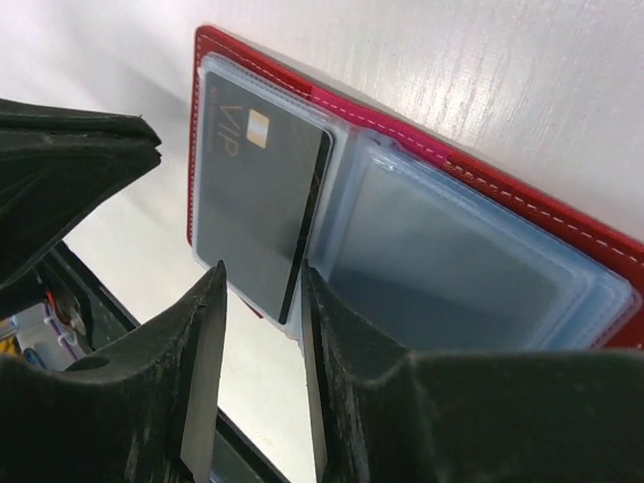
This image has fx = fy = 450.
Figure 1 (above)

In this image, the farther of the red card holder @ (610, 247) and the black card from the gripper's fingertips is the red card holder.
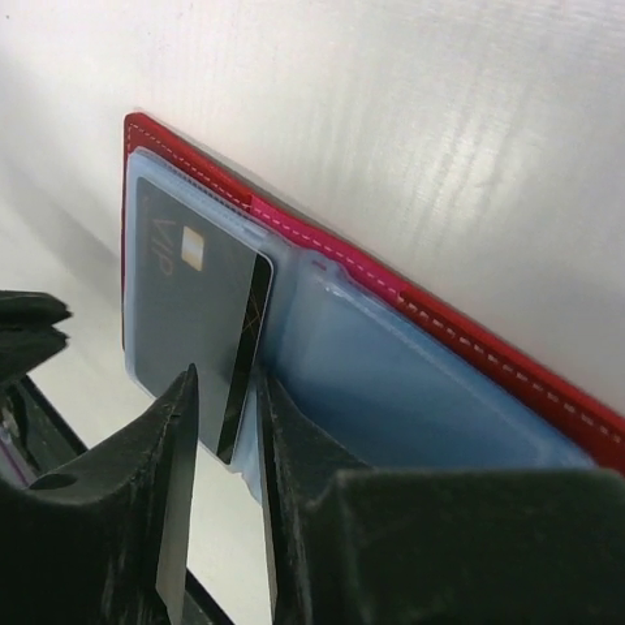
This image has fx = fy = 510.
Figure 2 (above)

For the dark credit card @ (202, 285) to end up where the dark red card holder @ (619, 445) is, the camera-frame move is 0.076 m right, 0.031 m down and 0.061 m back.
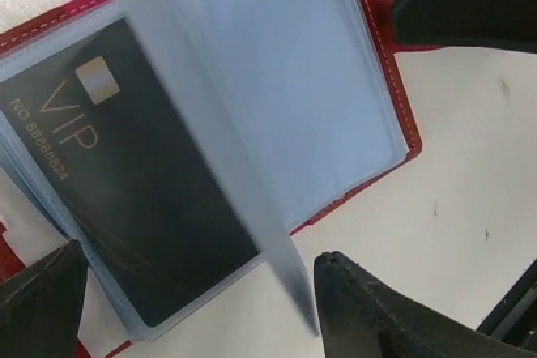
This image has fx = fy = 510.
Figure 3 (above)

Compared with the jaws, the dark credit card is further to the left in the image.
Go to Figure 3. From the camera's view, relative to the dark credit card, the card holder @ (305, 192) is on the right.
